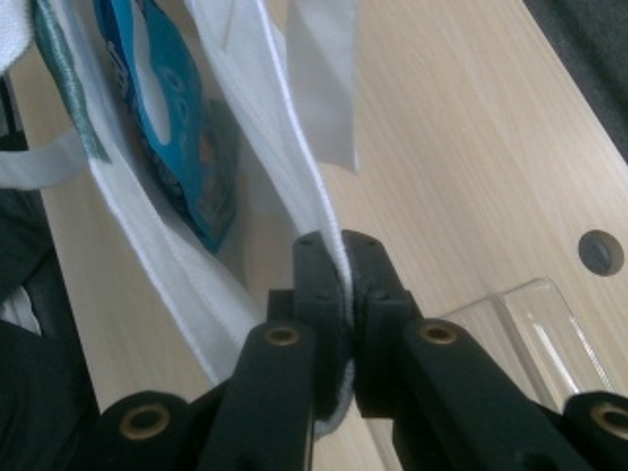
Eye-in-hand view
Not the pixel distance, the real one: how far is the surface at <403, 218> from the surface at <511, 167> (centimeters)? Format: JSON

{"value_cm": 13.6}

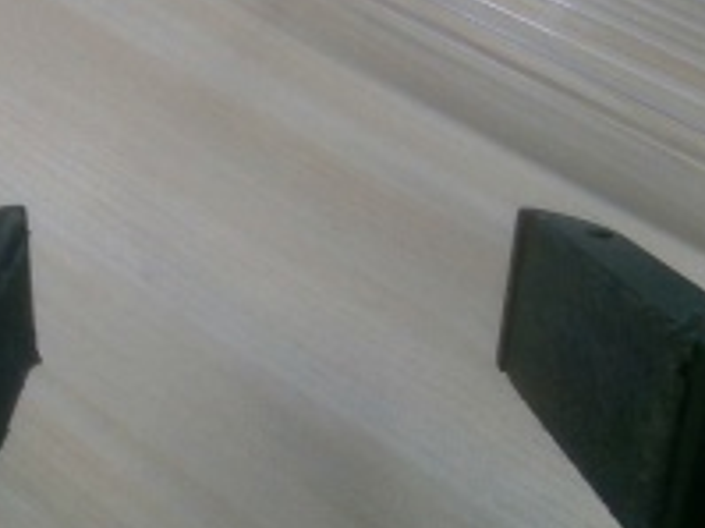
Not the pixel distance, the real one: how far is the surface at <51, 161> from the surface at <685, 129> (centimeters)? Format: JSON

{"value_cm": 14.4}

